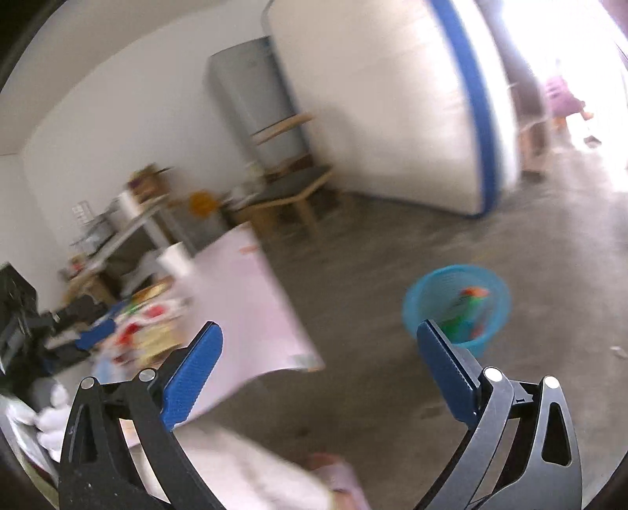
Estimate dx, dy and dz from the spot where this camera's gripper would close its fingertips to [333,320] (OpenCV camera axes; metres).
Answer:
(0.046, 0.195, 0.762)

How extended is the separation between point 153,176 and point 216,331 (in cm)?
248.0

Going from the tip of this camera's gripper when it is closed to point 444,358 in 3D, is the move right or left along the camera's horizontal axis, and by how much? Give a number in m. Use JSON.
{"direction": "right", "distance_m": 0.046}

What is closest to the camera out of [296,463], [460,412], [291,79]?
[460,412]

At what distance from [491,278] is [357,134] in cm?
121.3

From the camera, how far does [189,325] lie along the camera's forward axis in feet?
1.264

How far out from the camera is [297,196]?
1017mm

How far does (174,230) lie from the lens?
1.564 meters

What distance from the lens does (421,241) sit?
101.9 centimetres

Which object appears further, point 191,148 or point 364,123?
point 191,148

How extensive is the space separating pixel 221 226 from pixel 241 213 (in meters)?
0.304

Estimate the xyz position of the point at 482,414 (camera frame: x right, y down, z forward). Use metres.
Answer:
(0.046, 0.044, 0.046)

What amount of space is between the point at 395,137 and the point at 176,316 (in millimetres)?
1239

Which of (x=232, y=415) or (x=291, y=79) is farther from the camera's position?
(x=291, y=79)

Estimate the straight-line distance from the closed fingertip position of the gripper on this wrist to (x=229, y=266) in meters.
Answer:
0.451

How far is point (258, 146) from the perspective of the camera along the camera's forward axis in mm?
1866

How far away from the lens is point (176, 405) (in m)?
0.061

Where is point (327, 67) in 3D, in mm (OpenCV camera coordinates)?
(41, -1182, 1138)

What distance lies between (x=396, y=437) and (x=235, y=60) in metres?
2.511

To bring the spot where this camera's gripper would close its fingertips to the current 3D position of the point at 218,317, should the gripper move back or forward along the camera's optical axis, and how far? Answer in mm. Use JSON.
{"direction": "forward", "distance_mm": 238}

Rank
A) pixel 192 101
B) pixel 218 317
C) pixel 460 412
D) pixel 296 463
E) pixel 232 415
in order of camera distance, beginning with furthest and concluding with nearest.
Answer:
pixel 192 101, pixel 232 415, pixel 296 463, pixel 218 317, pixel 460 412

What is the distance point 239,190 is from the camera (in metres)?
1.866

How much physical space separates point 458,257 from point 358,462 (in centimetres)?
78.8

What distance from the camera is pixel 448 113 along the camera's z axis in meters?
0.779

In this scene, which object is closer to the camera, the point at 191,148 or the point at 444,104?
the point at 444,104

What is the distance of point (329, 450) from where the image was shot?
0.492 metres

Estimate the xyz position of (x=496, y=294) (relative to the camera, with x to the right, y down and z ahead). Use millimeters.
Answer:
(401, 82, 439)
